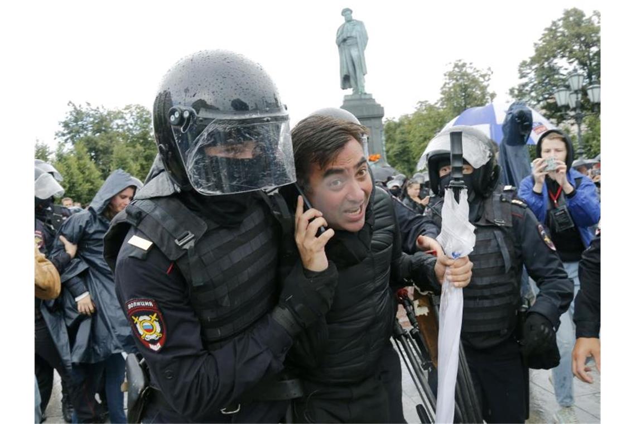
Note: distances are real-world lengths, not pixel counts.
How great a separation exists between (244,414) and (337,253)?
610mm

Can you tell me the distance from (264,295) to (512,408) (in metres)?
1.61

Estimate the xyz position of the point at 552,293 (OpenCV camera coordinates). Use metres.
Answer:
(1.10, 0.39, 2.36)

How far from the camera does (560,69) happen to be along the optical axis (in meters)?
27.1

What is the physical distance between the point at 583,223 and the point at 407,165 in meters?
40.6

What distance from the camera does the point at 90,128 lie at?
138ft

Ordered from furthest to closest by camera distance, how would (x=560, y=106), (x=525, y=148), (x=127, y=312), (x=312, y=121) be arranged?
1. (x=560, y=106)
2. (x=525, y=148)
3. (x=312, y=121)
4. (x=127, y=312)

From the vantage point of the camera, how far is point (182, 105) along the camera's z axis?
150 cm

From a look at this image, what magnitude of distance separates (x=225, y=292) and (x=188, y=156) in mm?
416

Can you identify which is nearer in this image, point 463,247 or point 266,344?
point 266,344

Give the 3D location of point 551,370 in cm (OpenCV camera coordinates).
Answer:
(190, 129, 406)

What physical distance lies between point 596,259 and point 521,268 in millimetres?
483

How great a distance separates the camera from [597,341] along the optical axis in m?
2.12

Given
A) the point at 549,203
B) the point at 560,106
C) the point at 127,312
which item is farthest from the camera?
the point at 560,106

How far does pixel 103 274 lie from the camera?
3.86 m

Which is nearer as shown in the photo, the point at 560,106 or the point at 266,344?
the point at 266,344

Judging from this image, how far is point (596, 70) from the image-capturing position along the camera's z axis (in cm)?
2481

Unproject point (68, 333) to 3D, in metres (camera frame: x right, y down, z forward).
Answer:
(-1.90, 0.93, 3.82)

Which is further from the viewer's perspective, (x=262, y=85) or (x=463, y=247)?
(x=463, y=247)

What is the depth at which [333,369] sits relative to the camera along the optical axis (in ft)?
5.93

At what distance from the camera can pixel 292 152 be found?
1571mm

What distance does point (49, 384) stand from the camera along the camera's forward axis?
393 centimetres

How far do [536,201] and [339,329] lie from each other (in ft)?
8.41
